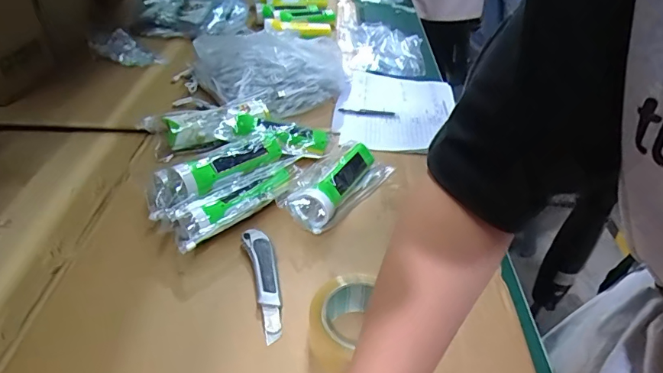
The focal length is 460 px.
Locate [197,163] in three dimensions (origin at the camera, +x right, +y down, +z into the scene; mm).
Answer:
(-183, -32, 623)

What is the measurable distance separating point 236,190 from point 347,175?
165mm

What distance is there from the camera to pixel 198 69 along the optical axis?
916mm

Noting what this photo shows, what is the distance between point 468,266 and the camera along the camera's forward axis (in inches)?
11.32

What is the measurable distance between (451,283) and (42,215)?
0.615 meters

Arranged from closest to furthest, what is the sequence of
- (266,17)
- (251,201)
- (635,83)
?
1. (635,83)
2. (251,201)
3. (266,17)

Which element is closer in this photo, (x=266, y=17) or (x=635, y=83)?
(x=635, y=83)

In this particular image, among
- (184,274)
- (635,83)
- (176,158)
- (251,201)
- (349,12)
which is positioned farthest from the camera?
(349,12)

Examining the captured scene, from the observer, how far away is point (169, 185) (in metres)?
0.625

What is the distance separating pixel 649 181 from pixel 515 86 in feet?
0.288

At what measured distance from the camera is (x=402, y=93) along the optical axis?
972 millimetres

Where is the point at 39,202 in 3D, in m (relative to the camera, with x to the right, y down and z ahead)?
(-0.426, 0.024, 0.667)

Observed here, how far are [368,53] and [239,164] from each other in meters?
0.588

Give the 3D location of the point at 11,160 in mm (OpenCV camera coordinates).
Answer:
(-557, -45, 796)

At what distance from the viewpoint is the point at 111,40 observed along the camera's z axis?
4.009 feet

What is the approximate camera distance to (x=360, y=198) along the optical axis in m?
0.692

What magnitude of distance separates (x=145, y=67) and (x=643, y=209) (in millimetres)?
1056

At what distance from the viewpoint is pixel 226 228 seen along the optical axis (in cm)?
61.4

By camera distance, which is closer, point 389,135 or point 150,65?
point 389,135

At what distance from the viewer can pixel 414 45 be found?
1.210m

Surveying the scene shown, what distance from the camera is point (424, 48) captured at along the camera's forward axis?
1.211 metres

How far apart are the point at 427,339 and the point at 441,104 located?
28.56 inches

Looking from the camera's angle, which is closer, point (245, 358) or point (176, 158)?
point (245, 358)
